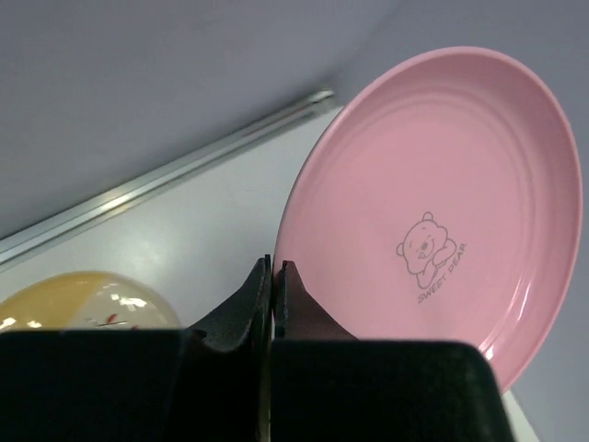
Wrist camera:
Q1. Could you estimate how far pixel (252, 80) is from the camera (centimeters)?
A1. 44 cm.

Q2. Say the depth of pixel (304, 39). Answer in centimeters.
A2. 42 cm.

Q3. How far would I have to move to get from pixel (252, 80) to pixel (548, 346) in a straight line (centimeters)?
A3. 58 cm.

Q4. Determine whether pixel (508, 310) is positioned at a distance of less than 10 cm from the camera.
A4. Nope.

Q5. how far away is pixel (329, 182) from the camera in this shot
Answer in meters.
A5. 0.15 m.

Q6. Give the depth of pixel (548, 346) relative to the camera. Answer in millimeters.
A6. 543 mm.

